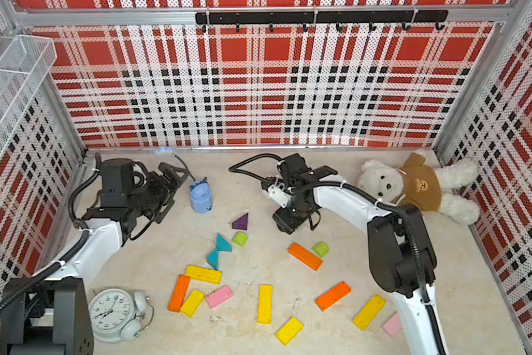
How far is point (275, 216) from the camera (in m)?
0.95
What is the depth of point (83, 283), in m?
0.48
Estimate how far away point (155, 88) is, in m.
1.11
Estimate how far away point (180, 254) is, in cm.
99.4
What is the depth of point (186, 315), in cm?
89.0
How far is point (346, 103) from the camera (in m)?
1.17
